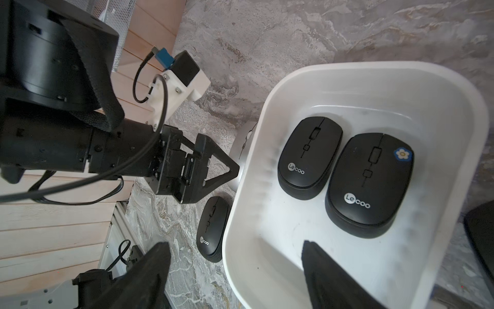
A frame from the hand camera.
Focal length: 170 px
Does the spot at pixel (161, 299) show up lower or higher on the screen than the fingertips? Lower
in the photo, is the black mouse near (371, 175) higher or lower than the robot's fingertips Higher
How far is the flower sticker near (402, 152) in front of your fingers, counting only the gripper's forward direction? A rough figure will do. Roughly 8 centimeters
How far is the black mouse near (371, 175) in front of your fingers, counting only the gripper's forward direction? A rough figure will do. Roughly 7 centimeters
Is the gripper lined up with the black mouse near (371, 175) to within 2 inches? No
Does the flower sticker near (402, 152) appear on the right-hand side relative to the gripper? Yes
